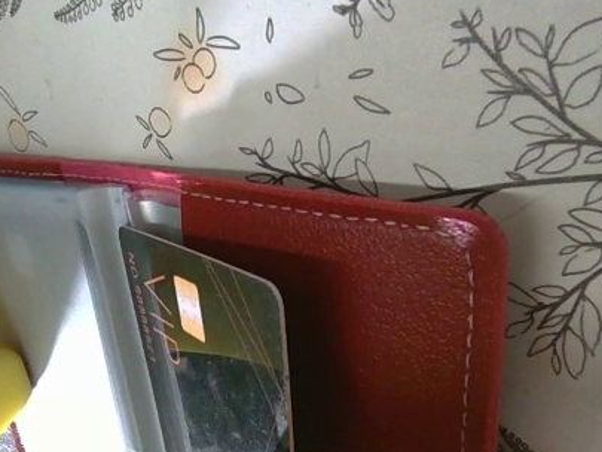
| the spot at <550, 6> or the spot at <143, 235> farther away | the spot at <143, 235> |
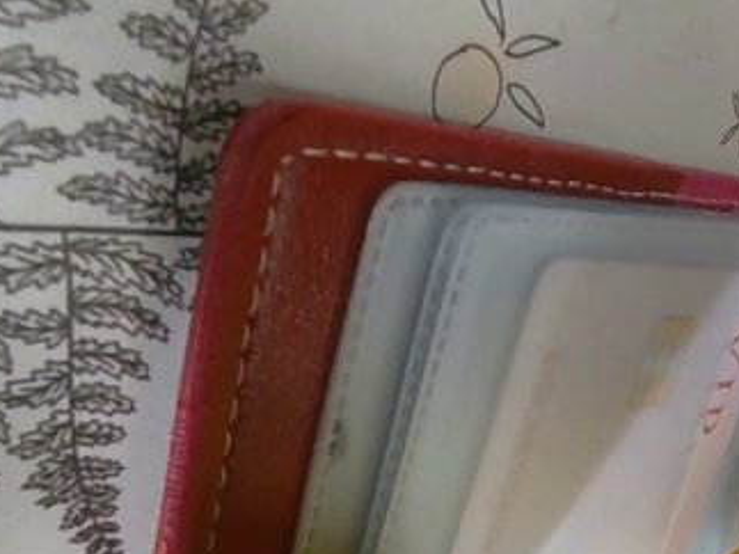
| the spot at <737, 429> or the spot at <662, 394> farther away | the spot at <737, 429> |
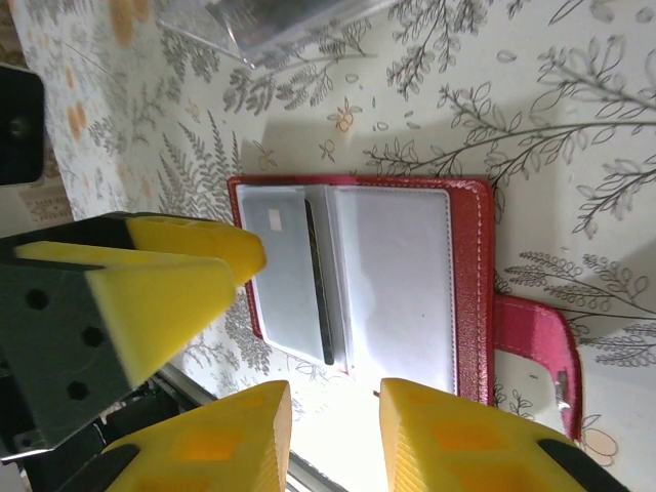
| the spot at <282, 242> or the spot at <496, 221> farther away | the spot at <282, 242> |
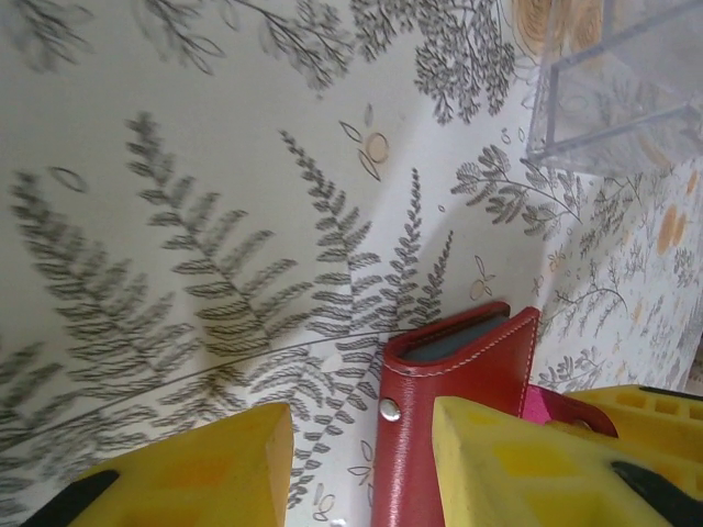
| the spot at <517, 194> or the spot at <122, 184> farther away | the spot at <517, 194> |
